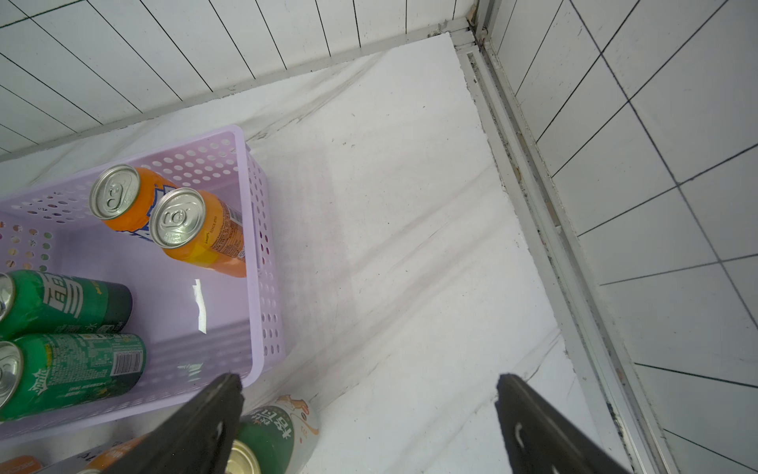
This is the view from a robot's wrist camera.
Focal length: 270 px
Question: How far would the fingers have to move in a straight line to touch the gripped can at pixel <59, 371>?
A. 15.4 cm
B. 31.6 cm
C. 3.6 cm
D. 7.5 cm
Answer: B. 31.6 cm

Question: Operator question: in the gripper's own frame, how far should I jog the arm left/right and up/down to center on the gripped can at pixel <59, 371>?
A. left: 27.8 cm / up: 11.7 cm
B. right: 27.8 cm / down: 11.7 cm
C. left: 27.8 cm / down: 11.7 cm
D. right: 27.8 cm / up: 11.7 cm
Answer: C. left: 27.8 cm / down: 11.7 cm

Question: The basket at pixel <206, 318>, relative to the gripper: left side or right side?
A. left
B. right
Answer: A. left

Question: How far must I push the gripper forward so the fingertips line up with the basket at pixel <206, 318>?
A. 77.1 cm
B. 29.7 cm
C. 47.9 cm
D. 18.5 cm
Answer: D. 18.5 cm

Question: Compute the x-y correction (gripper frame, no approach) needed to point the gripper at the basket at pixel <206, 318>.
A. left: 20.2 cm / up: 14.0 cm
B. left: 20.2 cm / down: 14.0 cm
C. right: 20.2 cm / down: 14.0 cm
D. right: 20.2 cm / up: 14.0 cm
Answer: B. left: 20.2 cm / down: 14.0 cm

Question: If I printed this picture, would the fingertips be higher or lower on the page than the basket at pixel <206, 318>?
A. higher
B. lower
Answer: B. lower

